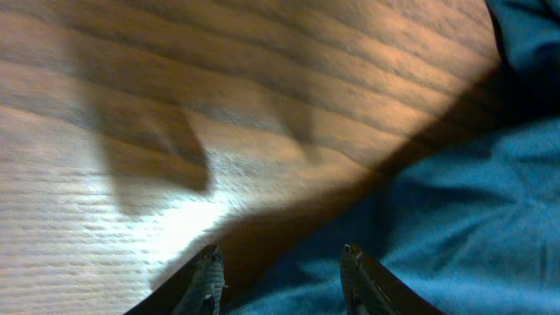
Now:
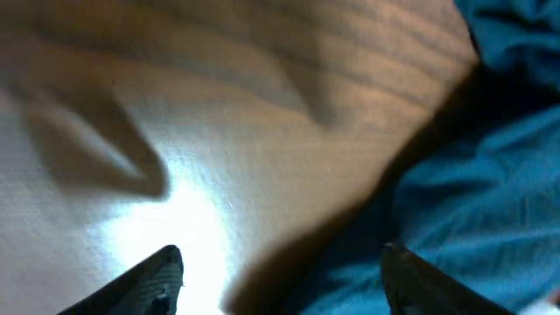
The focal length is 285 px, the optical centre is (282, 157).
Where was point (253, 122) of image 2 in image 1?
[338, 177]
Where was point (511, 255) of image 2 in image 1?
out of view
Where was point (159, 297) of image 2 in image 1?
on the gripper
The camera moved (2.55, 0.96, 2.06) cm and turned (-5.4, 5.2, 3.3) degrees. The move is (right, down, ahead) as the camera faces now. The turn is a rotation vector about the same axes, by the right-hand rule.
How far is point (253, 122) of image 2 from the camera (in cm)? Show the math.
Match in image 1: (338, 177)
Lens distortion: small
With the camera's turn undone = (338, 177) rotated by (5.4, -5.2, -3.3) degrees = (312, 148)
Shift in x = 312 - 253 = 59 px
Pixels from centre = 312 - 282 = 30 px
Depth = (focal length × move right - pixels from centre × move ahead) / shift = (285 × 2.55 - 30 × 2.06) / 59 = (726.75 - 61.8) / 59 = 664.95 / 59 = 11.3 cm
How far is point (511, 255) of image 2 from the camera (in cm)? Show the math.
Match in image 1: out of view, so can't triangulate
Depth ≈ 20.2 cm
